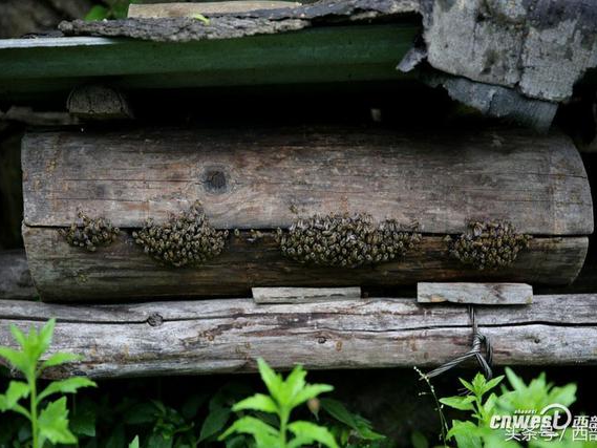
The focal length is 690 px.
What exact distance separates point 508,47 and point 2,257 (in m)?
2.69

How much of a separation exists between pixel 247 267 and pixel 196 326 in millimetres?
331

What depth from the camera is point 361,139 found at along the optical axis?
305 centimetres

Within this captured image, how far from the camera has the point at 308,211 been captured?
9.52 ft

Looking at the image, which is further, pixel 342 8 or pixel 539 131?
pixel 539 131

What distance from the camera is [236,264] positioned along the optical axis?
2980 mm

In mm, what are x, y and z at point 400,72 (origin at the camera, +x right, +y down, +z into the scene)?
(423, -628, 2886)

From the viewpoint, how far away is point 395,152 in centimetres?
301

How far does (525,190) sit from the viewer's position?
9.79 ft

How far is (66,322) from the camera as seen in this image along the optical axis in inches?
116

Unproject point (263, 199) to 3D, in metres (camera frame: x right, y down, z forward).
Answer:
(-0.15, -0.10, 2.91)

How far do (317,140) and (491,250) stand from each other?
879mm

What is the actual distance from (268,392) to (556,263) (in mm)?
1662

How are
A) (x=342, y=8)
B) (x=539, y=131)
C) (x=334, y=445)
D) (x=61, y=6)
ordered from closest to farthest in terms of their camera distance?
(x=334, y=445), (x=342, y=8), (x=539, y=131), (x=61, y=6)

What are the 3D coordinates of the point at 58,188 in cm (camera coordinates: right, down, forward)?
(-100, -15, 289)

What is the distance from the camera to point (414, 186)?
2956 millimetres

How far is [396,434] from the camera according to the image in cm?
398

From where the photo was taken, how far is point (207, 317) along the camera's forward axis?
9.72ft

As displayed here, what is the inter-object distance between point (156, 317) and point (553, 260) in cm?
173

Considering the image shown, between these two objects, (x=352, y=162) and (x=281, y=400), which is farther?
(x=352, y=162)

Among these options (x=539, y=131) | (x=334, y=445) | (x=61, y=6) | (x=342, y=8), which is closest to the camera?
(x=334, y=445)

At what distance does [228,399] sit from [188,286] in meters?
0.70

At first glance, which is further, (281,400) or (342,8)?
(342,8)
